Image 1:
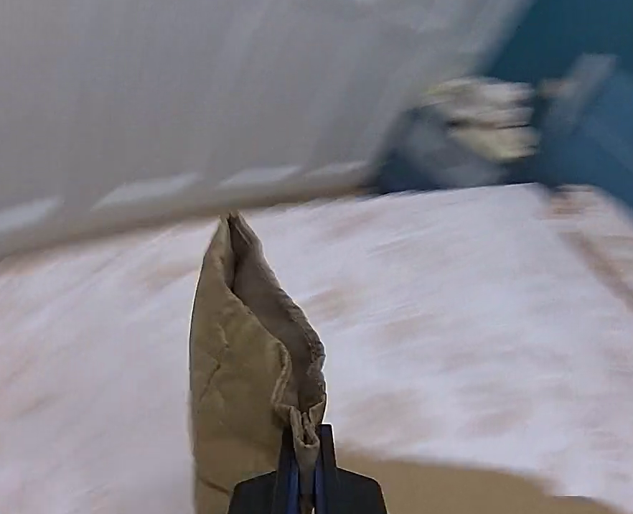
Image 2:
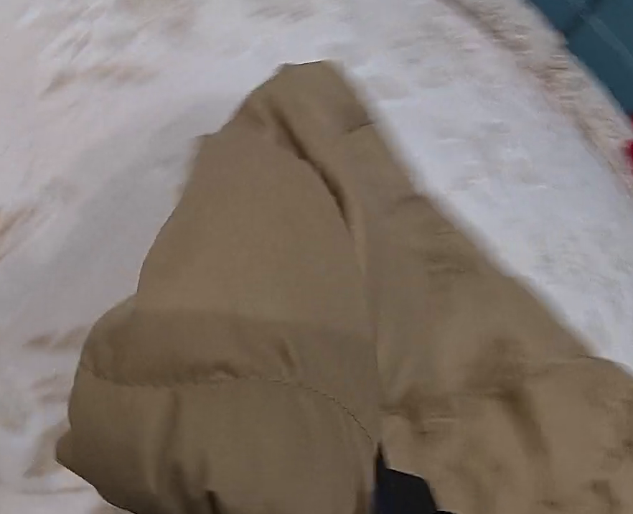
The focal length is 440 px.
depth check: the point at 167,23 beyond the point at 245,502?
Yes.
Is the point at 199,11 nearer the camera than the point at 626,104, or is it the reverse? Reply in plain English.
Closer: the point at 199,11
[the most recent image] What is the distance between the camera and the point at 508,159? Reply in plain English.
About 594 mm.
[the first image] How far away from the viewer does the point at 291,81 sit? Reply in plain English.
Roughly 1186 mm from the viewpoint.
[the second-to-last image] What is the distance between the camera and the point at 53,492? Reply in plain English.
Depth: 187 mm.
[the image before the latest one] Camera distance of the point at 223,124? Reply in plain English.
Its depth is about 1129 mm.
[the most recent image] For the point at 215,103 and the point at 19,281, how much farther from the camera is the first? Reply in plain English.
It's 144 mm farther away.
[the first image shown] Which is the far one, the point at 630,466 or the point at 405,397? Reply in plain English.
The farther one is the point at 630,466.
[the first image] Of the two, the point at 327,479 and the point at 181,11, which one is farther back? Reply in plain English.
That's the point at 181,11.
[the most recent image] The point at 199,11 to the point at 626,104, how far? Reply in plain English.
Straight line: 1712 mm.
